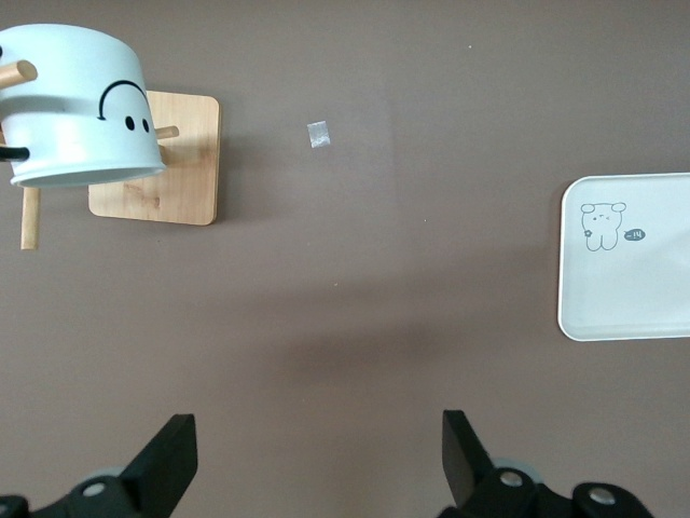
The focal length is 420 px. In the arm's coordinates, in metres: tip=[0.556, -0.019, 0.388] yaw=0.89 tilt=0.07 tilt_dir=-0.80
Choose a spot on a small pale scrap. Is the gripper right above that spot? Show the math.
Small pale scrap: at (319, 137)
Going straight down, the gripper lands at: (343, 262)
Gap right in the image ~ -0.027 m
Gap up in the image ~ 0.161 m
Image right, in the arm's axes = (cos(yaw), sin(yaw)) = (cos(0.89), sin(0.89)) = (0.629, 0.777)
Image up, in the arm's axes = (-sin(yaw), cos(yaw)) = (-0.777, 0.629)
Move = gap right * image right + gap up * image up = -0.027 * (0.629, 0.777) + 0.161 * (-0.777, 0.629) = (-0.142, 0.080) m
Target = tip + move = (0.556, -0.019) + (-0.142, 0.080) = (0.414, 0.061) m
Distance to move = sqrt((-0.142)**2 + 0.080**2) = 0.163 m
Lined up (within 0.02 m)? 0.163 >= 0.02, so no
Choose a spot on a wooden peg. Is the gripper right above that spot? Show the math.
Wooden peg: at (17, 72)
Going straight down, the gripper lands at: (343, 262)
Gap right in the image ~ -0.148 m
Gap up in the image ~ 0.150 m
Image right, in the arm's axes = (cos(yaw), sin(yaw)) = (cos(0.89), sin(0.89)) = (0.629, 0.777)
Image up, in the arm's axes = (-sin(yaw), cos(yaw)) = (-0.777, 0.629)
Move = gap right * image right + gap up * image up = -0.148 * (0.629, 0.777) + 0.150 * (-0.777, 0.629) = (-0.210, -0.021) m
Target = tip + move = (0.556, -0.019) + (-0.210, -0.021) = (0.346, -0.040) m
Distance to move = sqrt((-0.210)**2 + (-0.021)**2) = 0.211 m
Lined up (within 0.02 m)? 0.211 >= 0.02, so no
